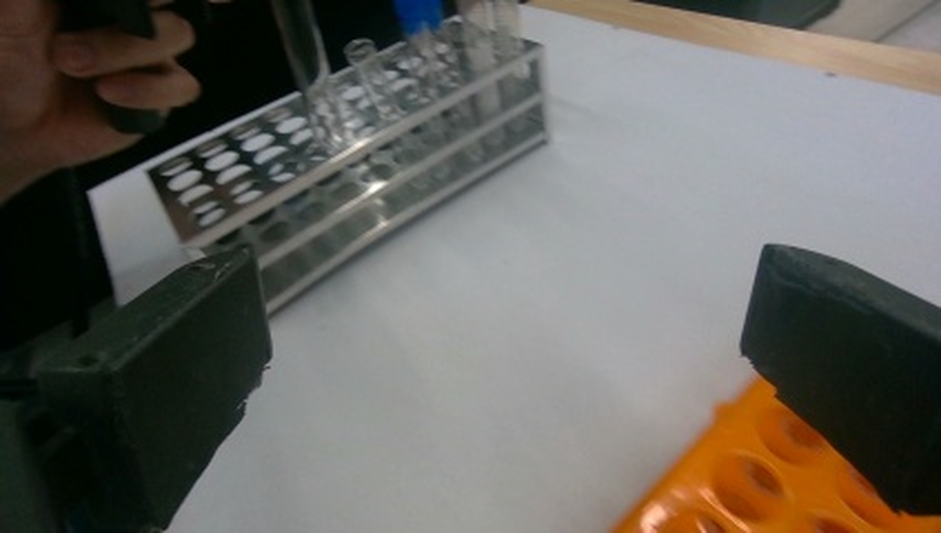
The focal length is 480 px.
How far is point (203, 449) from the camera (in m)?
0.067
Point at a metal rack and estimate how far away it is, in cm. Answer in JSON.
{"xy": [256, 189], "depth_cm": 25.7}
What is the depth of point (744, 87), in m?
0.360
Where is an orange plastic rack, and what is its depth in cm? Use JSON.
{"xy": [762, 480], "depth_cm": 13.7}
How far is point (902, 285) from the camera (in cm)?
22.2
